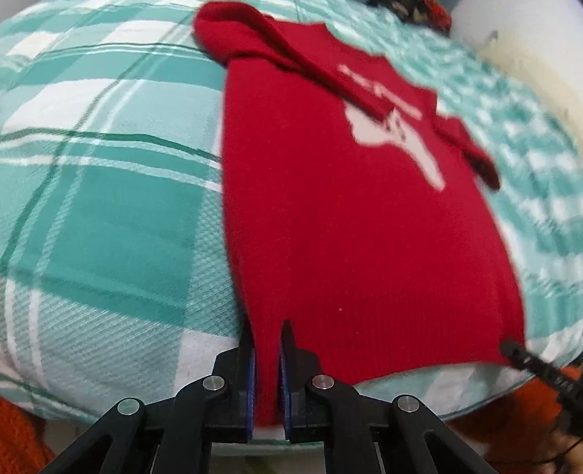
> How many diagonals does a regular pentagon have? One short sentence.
A regular pentagon has five diagonals.
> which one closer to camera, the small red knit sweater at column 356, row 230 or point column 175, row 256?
point column 175, row 256
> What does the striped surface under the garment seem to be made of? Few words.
Woven fabric
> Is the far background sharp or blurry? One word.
Blurry
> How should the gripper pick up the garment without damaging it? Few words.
Pinch a fold gently, don't yank
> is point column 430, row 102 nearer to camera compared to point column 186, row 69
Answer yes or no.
no
